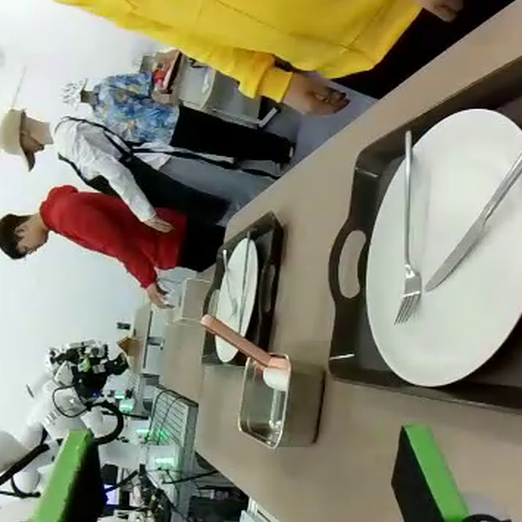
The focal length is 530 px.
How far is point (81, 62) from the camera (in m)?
4.153
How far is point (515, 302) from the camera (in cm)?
37.4
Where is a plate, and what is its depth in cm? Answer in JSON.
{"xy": [460, 322], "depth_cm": 43.7}
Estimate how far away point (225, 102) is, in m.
4.542
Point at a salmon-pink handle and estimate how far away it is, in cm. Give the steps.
Position in the image: (209, 322)
Opposite edges: (201, 317), (270, 363)
Span in pixels = sqrt((270 - 201)^2 + (363 - 317)^2) = 83 px
Actual span ≈ 11.2 cm
Distance = focal length * actual span / span in pixels = 530 * 11.2 / 83 = 71.5 cm
